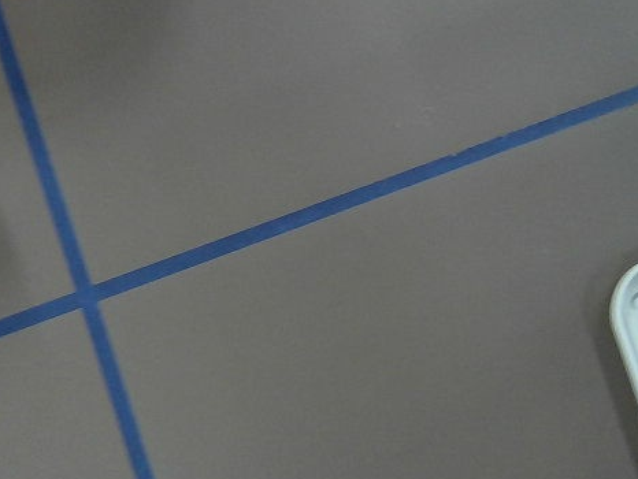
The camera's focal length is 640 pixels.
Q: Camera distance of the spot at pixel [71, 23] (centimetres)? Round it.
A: 39 centimetres.
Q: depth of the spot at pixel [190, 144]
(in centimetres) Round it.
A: 39 centimetres.
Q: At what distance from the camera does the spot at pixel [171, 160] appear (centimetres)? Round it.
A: 39 centimetres.
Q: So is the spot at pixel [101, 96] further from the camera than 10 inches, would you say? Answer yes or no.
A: Yes.
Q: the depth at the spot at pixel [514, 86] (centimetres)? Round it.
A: 40 centimetres.
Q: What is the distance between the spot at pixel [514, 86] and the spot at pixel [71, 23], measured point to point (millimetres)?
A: 275 millimetres.
